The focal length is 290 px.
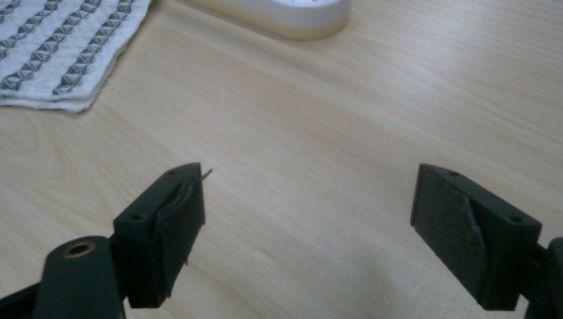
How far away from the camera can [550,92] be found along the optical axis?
0.570 ft

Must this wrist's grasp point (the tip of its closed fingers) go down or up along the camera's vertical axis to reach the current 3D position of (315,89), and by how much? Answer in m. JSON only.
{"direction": "up", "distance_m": 0.051}

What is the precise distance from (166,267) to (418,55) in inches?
7.97

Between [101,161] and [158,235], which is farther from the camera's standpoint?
[101,161]

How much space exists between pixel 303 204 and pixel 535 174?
4.67 inches

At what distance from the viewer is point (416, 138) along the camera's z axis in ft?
0.53

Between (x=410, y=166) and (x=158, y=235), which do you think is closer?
(x=158, y=235)

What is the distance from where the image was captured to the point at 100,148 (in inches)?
6.62

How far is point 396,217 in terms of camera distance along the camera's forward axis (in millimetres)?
137

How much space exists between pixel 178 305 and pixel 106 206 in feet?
0.21

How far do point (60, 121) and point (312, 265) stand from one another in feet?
0.58

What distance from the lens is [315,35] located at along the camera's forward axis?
212 mm

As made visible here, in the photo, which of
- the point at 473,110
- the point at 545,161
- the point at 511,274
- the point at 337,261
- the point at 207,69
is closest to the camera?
the point at 511,274

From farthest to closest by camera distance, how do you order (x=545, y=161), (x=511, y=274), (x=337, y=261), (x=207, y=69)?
(x=207, y=69) > (x=545, y=161) > (x=337, y=261) > (x=511, y=274)

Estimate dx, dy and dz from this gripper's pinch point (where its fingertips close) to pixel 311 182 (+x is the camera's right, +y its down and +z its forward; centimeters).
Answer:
(0.7, 0.6, 3.7)

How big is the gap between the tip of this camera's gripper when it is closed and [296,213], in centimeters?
3.5

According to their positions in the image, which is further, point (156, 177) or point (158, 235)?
point (156, 177)

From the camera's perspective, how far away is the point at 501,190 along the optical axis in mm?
141

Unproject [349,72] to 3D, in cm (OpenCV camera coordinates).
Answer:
(4.6, -5.8, 19.2)

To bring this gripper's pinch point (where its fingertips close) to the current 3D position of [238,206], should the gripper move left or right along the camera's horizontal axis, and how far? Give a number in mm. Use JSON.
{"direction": "left", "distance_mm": 30}

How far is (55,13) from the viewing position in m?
0.24

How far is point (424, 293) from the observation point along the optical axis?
4.69 inches

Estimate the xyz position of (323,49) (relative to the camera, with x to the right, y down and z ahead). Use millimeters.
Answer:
(30, -78, 205)

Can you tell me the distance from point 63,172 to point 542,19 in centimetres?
33.7

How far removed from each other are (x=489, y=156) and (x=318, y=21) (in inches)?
5.43

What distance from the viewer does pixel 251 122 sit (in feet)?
0.56

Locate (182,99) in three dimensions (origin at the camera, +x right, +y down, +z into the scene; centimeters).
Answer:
(-6.3, -3.9, 18.6)
